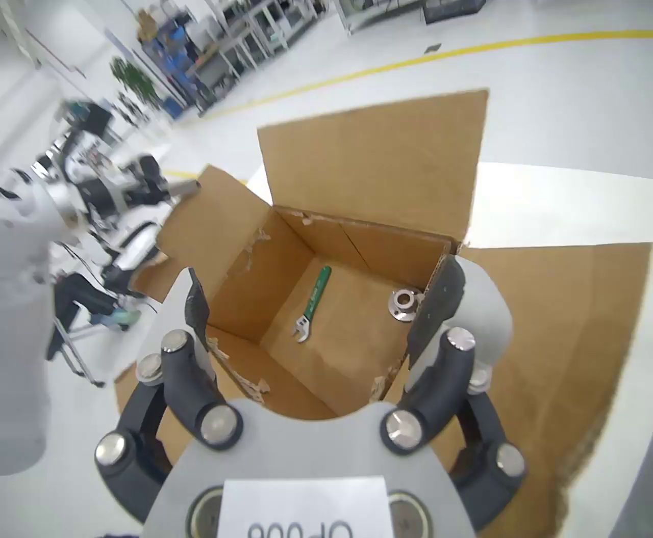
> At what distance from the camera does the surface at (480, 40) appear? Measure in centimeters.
168.5 cm
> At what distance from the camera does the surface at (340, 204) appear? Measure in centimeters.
31.1 cm
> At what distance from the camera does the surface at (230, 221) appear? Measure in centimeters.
39.5 cm
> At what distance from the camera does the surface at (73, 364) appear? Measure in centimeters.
188.4 cm
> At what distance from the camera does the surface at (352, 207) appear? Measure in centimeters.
29.9 cm
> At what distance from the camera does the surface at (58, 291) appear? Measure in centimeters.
154.9 cm
